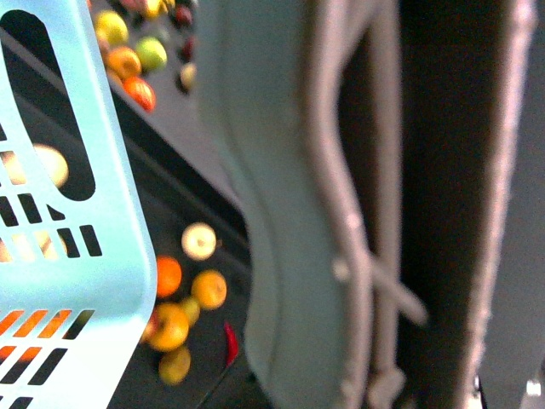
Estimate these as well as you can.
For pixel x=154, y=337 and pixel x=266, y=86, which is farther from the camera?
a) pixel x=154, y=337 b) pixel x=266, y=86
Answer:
a)
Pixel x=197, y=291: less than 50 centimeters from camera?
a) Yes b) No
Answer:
b)
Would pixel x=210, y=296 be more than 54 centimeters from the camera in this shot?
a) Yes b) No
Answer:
a)
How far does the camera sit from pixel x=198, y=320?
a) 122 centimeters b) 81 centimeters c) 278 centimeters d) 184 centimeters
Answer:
b)
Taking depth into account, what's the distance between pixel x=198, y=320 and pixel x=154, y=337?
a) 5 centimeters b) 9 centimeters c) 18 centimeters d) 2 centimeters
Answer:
c)
